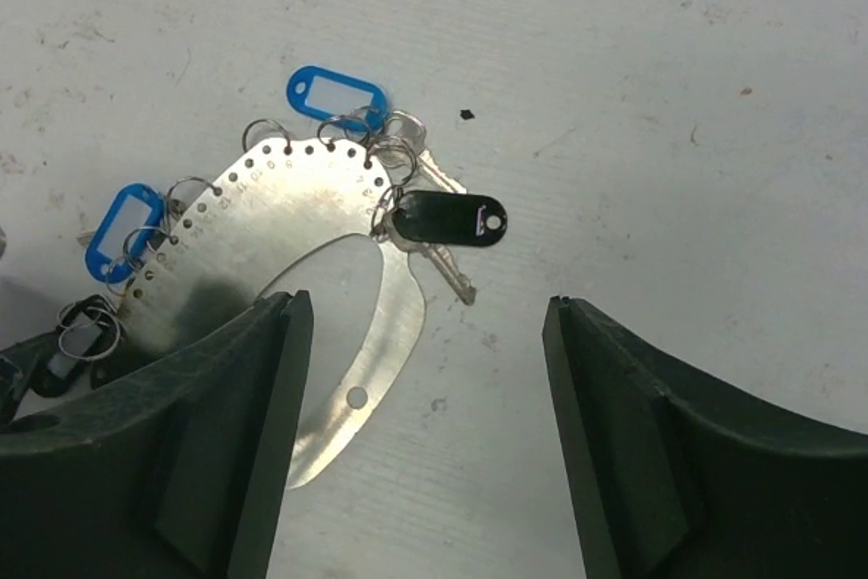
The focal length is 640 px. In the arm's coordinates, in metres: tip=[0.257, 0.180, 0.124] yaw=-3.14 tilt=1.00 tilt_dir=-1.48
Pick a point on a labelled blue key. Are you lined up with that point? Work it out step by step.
Labelled blue key: pixel (327, 94)
Going straight down, the gripper lands at: (467, 305)
Gap right in the image ≈ -0.063 m
Gap up in the image ≈ 0.095 m
Image right, in the arm's axes = (cos(yaw), sin(yaw)) = (cos(-3.14), sin(-3.14)) = (-1.000, -0.002)
Image up, in the arm's axes = (-sin(yaw), cos(yaw)) = (0.002, -1.000)
Move = gap right × image right + gap up × image up = -0.063 × (-1.000, -0.002) + 0.095 × (0.002, -1.000) = (0.063, -0.095) m
Goal = tip + move = (0.257, 0.180) + (0.063, -0.095) = (0.320, 0.085) m
Length of the move = √(0.063² + (-0.095)²) = 0.114 m
Lined up (within 0.02 m)? 0.114 ≥ 0.02, so no
